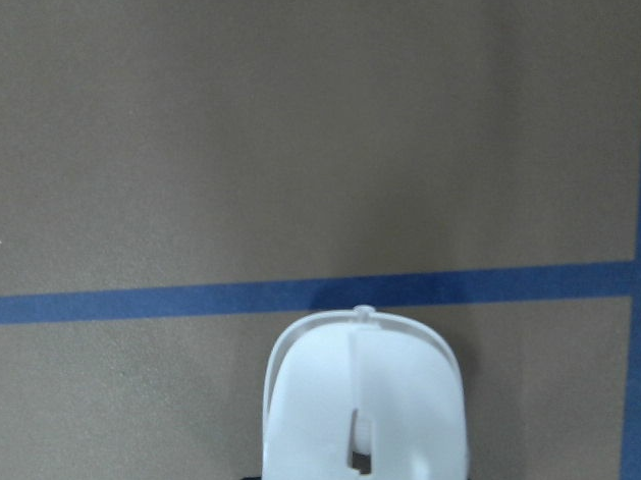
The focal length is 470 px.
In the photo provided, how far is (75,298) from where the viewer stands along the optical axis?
6.65 inches

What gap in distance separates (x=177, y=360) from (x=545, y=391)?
0.417 ft

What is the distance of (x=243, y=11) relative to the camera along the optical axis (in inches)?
5.51

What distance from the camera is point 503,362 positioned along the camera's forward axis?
15.8 centimetres

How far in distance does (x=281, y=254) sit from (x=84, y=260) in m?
0.071

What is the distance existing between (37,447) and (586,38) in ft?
0.785

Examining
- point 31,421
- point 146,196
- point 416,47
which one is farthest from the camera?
point 31,421

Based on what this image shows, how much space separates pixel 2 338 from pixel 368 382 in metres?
0.139

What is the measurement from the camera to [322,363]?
0.480ft

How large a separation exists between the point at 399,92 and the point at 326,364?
0.085 meters

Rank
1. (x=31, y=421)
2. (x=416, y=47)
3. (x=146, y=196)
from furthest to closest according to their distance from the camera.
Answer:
(x=31, y=421) > (x=146, y=196) > (x=416, y=47)

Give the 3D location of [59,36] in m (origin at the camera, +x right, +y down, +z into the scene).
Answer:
(-0.082, -0.064, 0.149)

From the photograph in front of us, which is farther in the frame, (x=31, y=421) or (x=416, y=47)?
(x=31, y=421)

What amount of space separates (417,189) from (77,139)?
11.2cm

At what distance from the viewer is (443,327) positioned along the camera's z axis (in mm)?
158

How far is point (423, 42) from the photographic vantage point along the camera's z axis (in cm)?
13.6

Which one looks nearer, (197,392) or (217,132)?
(217,132)

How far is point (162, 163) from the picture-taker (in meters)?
0.155

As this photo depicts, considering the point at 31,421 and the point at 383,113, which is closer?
the point at 383,113

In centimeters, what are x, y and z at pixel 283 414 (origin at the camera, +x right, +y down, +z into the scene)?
(-1.1, 5.3, 14.3)

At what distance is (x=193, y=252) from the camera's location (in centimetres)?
16.0

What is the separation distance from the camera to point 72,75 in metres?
0.152

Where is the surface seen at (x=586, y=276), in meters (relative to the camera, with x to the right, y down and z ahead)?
(0.081, 0.011, 0.145)
